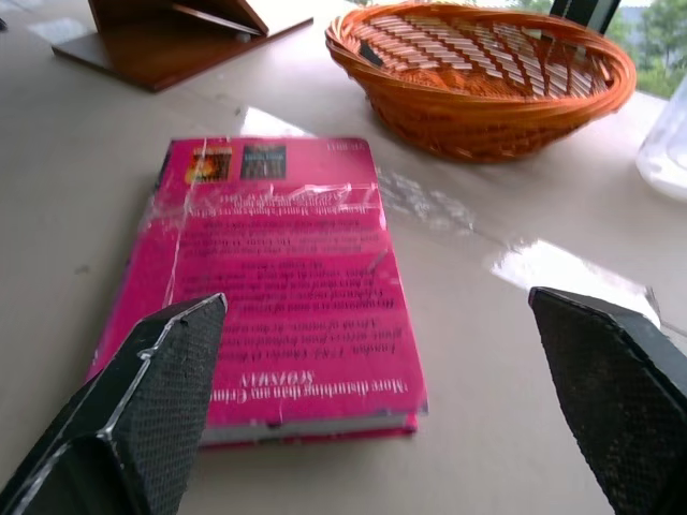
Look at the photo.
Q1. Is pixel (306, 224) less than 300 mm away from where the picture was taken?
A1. Yes.

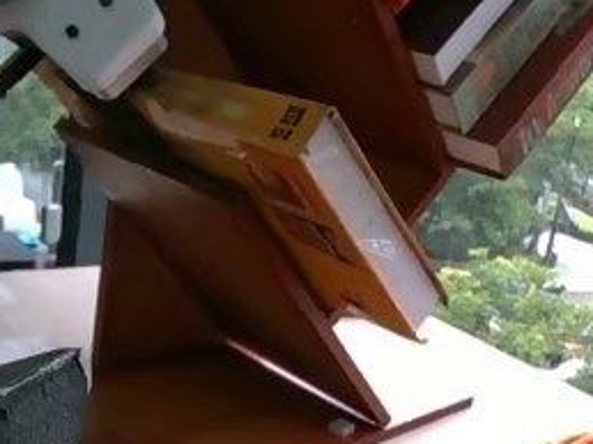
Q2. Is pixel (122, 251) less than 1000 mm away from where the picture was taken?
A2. Yes.

